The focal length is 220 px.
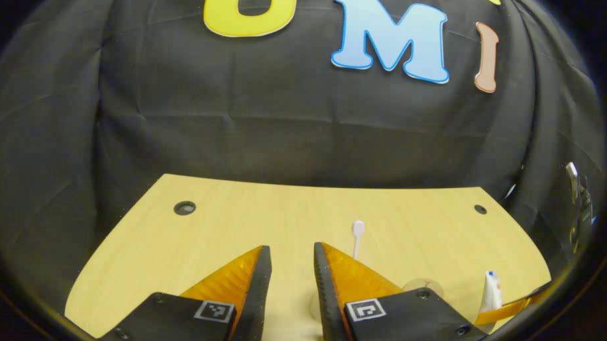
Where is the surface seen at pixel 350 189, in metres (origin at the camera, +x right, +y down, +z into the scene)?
(0.143, 0.067, 0.636)

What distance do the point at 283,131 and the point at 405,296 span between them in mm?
567

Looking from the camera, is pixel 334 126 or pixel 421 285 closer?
pixel 421 285

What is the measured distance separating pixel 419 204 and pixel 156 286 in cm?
69.2

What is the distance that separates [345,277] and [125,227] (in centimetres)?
51.7

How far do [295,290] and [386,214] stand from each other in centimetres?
33.0

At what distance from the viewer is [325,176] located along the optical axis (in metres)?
0.663

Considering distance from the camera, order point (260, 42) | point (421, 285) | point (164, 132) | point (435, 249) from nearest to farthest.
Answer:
point (421, 285) < point (435, 249) < point (260, 42) < point (164, 132)

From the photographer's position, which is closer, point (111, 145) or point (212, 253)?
point (212, 253)

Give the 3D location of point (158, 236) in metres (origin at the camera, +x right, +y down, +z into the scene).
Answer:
(-0.316, 0.174, 0.368)

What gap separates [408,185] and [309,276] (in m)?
0.524

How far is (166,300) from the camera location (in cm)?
6.4

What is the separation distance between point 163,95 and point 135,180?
0.393 meters

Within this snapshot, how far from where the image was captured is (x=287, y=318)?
259mm

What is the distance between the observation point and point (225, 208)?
0.502 m

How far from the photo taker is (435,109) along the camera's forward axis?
576mm

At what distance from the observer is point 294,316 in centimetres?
26.4

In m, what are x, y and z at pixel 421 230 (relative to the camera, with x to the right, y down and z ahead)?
(0.305, 0.178, 0.465)

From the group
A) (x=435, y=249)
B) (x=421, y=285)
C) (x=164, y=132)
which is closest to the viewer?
(x=421, y=285)

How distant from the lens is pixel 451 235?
0.441 m

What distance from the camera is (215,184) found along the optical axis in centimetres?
59.3

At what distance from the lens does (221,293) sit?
0.085 metres

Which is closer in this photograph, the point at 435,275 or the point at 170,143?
the point at 435,275
